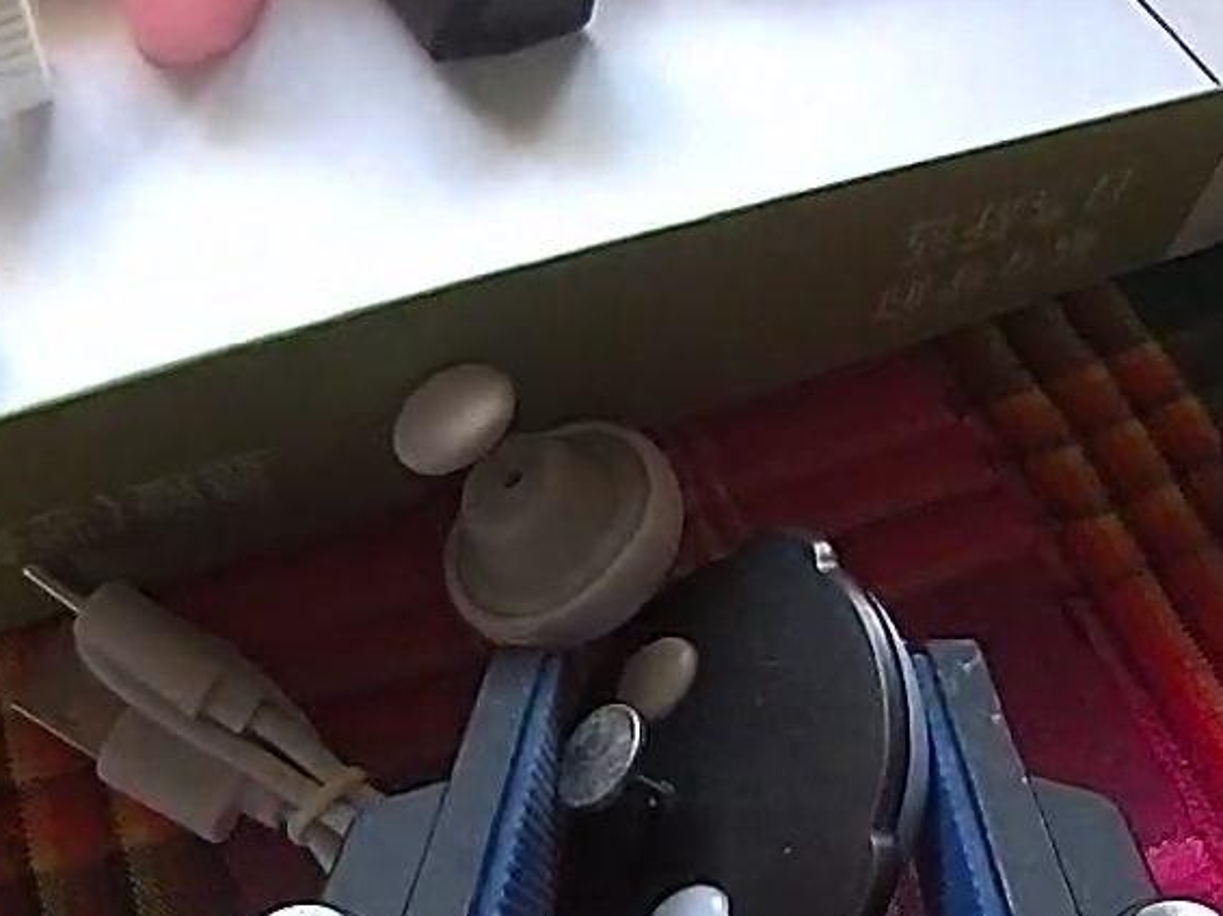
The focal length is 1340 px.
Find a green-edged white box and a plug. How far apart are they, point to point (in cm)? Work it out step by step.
Green-edged white box: pixel (385, 387), depth ≈ 12.4 cm
Plug: pixel (549, 528), depth ≈ 12.4 cm
Offset across the image ≈ 2.0 cm
Depth offset = 12.4 - 12.4 = 0.0 cm
Straight-line distance = √(offset across the image² + depth offset²) = √(2.0² + 0.0²) = 2.0 cm
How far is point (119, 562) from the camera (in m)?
0.125
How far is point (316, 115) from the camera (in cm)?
18.0
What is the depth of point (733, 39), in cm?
20.0
